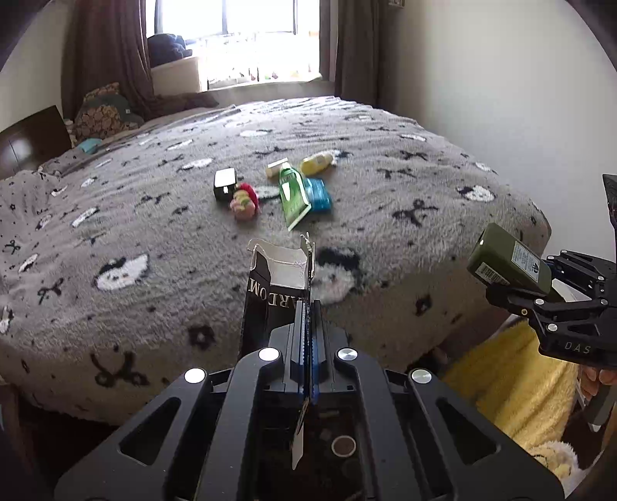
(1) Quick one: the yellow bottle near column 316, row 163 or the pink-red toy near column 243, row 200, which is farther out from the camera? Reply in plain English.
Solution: It's the yellow bottle.
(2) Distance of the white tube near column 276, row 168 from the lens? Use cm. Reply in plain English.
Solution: It's about 41.7 cm away.
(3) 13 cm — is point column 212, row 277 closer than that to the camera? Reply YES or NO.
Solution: NO
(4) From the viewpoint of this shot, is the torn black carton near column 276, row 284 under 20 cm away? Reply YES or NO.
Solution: YES
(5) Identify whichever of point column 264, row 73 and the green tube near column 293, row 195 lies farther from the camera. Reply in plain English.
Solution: That's point column 264, row 73.
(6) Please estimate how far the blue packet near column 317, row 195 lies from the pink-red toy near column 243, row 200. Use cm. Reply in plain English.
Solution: The distance is about 10.6 cm.
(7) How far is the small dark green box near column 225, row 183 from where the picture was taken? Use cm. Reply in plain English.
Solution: Roughly 35.5 cm from the viewpoint.
